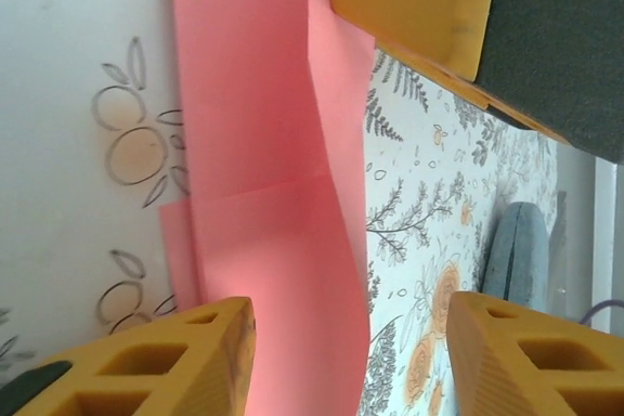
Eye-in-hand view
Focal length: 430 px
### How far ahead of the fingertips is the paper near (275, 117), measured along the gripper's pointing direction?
3.7 cm

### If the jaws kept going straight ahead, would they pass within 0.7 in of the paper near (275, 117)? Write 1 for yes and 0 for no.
0

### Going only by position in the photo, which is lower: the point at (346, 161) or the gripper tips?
the gripper tips

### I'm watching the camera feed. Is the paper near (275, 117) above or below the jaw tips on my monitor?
above

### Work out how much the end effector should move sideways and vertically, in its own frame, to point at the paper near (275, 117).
left by 2.0 cm; up by 3.2 cm

